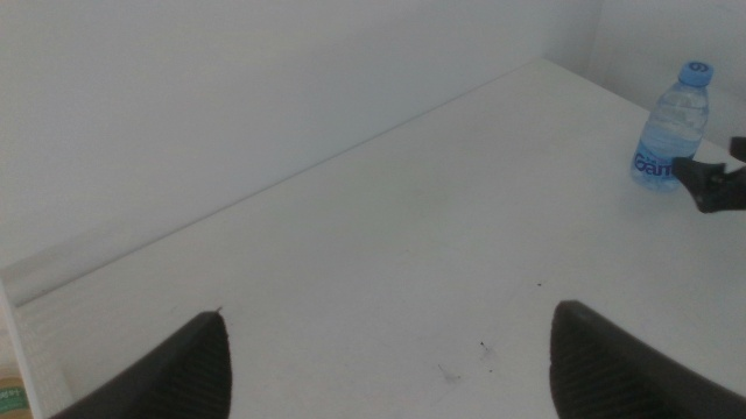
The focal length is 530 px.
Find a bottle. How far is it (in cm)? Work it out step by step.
Location: (674, 126)
Edges: (646, 186), (706, 64)
Apparent span = sqrt((706 - 646)**2 + (186 - 64)**2) = 136 px
Physical span ~ 16.0 cm
Depth = focal length * physical span / apparent span = 530 * 16.0 / 136 = 62.4 cm
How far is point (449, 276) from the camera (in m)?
0.604
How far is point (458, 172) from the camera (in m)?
0.728
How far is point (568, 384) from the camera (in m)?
0.110
